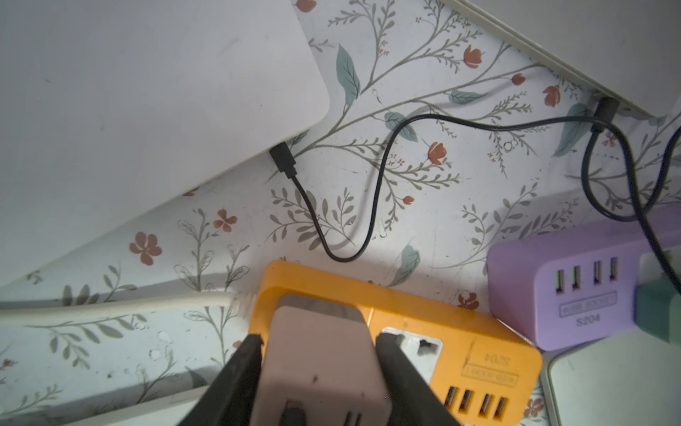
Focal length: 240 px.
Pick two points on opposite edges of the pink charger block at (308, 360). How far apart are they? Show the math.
True size ~ 3.6 cm
Opposite edges: (264, 360), (377, 360)
Size in pixels = 377 - 264 = 113 px
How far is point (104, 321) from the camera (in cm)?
13.1
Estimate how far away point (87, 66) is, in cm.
10.3
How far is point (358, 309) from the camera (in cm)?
11.0
